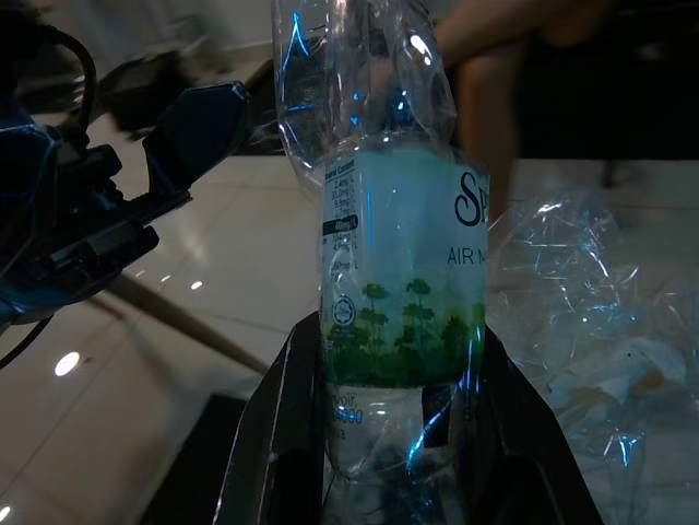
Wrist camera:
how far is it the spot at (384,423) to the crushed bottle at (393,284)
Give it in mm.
23 millimetres
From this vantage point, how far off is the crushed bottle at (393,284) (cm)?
7.4 centimetres
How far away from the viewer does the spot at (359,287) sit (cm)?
7.5 centimetres
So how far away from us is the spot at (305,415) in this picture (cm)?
6.8 centimetres
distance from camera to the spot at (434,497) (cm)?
7.7 centimetres
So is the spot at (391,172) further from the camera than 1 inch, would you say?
yes
